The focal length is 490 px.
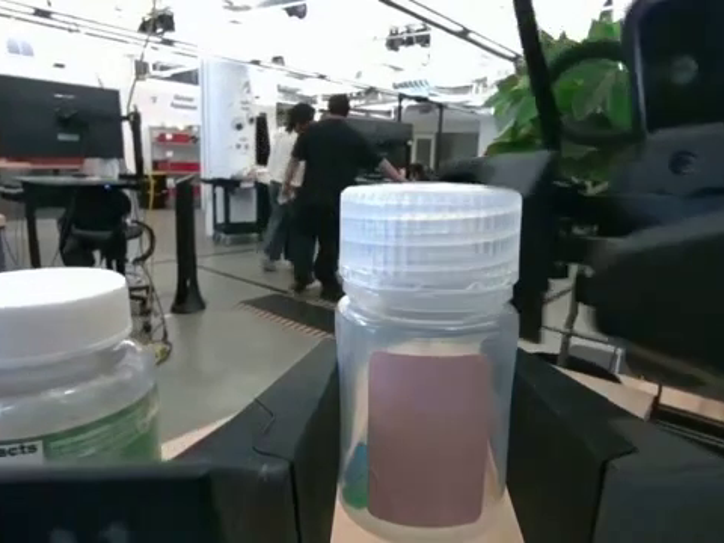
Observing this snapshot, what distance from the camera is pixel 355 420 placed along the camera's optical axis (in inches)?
3.19

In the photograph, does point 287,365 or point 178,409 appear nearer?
point 178,409

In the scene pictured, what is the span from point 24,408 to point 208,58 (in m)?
5.841

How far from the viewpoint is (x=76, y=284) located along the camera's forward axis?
0.152 metres

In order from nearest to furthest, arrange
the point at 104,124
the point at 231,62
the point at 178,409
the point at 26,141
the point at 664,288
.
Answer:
the point at 664,288 < the point at 178,409 < the point at 26,141 < the point at 104,124 < the point at 231,62

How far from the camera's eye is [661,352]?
6.8 cm

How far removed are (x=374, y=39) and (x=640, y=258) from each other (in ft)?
18.306

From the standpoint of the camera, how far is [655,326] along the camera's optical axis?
67 mm

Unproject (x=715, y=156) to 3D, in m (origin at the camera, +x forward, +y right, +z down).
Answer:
(0.131, 0.097, -0.032)

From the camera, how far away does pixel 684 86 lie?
0.142 meters

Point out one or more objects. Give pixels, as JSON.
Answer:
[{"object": "small clear medicine bottle", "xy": [429, 376]}]

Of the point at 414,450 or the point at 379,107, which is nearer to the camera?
the point at 414,450

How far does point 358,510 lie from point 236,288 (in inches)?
163.17

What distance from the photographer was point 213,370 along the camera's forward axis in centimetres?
262.4

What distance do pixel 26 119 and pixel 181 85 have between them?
2909 millimetres

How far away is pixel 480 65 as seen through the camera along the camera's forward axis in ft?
15.834

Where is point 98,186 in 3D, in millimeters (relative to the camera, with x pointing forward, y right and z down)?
(2957, -1583, -512)

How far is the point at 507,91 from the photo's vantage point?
42.1 centimetres
